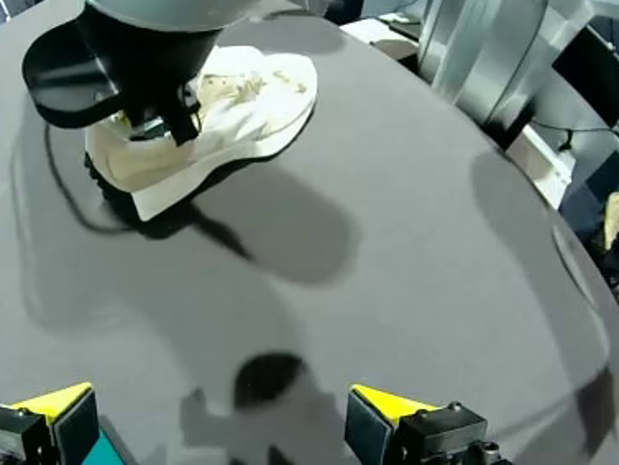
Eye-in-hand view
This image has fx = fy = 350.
> Which of point (76, 244) or point (521, 275) is the shorter distance from the camera?
point (76, 244)
> Which of point (483, 110) or point (301, 359) is the shorter distance from the camera?
point (301, 359)
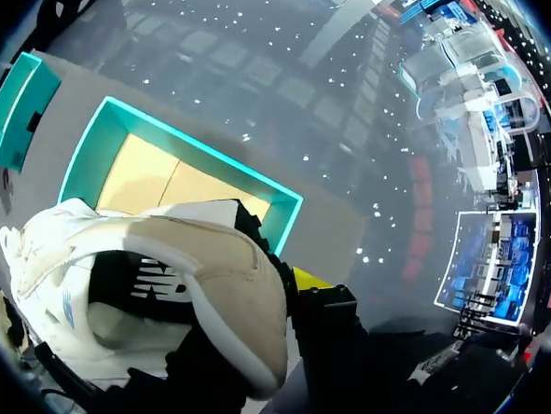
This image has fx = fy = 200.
> Which of point (407, 236) or the open shoebox at (282, 206) is the shorter distance from the camera?
the open shoebox at (282, 206)
> Which of point (370, 95) or point (108, 180) is the shorter distance from the camera?
point (108, 180)
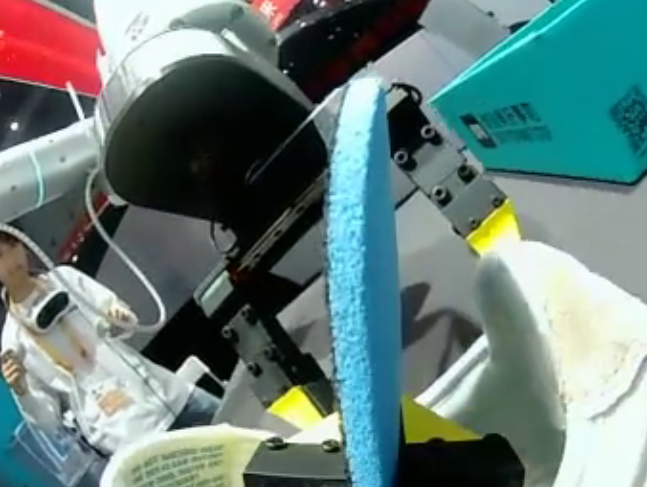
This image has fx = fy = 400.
> Which of the shoe at (615, 409) or point (90, 397) is the shorter distance from the camera?
the shoe at (615, 409)
> Which of point (334, 478) or point (196, 244) is the shorter distance from the camera?
point (334, 478)
